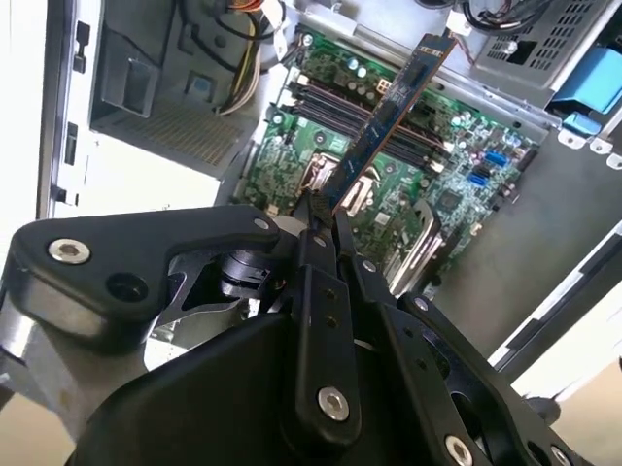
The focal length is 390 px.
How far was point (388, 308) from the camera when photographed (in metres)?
0.096

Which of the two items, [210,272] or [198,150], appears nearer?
[210,272]

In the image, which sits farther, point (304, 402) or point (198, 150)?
point (198, 150)

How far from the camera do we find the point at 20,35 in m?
0.186

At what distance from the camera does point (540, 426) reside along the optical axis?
85mm

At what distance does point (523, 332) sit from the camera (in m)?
0.278

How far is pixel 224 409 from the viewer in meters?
0.060

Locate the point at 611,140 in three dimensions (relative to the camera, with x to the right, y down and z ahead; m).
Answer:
(0.175, -0.054, 0.221)

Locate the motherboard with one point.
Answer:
(408, 183)

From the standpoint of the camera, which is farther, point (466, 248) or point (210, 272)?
point (466, 248)

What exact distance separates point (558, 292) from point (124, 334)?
281 millimetres

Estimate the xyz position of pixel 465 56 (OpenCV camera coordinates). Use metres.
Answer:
(0.139, -0.157, 0.341)

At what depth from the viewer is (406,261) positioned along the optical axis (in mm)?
349

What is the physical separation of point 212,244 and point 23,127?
7.37 inches

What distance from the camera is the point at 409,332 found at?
3.57 inches

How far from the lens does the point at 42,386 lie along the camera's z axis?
6.6 centimetres

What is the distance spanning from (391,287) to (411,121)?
0.511ft

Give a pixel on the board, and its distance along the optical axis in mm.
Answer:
[388, 116], 148 mm

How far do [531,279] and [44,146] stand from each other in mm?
360
